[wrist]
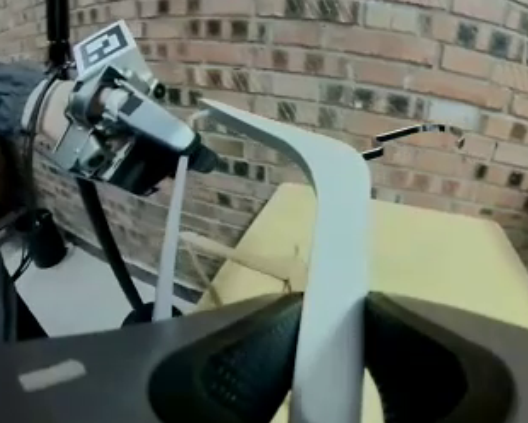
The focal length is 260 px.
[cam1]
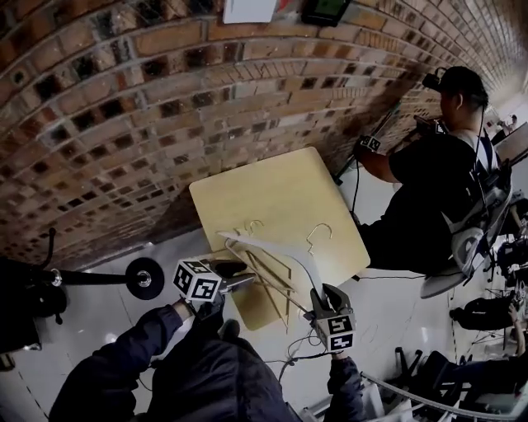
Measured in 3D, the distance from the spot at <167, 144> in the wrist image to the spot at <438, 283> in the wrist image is 18.3 in.
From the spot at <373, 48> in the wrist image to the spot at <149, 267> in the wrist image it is 50.9 in.
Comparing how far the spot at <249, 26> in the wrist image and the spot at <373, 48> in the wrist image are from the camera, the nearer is the spot at <373, 48> in the wrist image.
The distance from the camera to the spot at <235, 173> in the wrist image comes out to 29.1 in.
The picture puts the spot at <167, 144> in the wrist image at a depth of 9.3 in.
